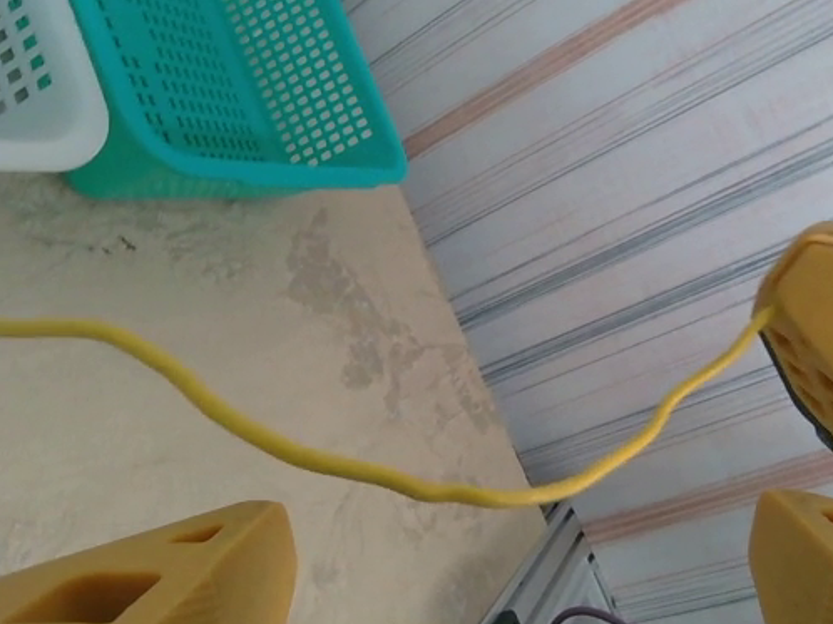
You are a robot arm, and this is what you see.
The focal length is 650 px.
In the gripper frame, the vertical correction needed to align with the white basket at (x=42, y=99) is 1.6cm up.
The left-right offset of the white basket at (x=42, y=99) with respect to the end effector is 22.3cm to the left.
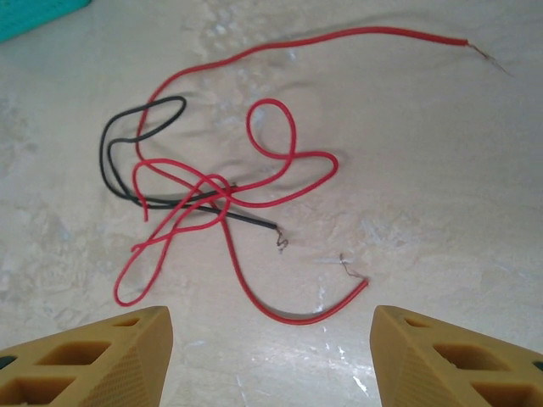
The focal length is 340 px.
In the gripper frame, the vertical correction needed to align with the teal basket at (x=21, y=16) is 8.7cm up.
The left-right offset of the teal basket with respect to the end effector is 23.2cm to the left.
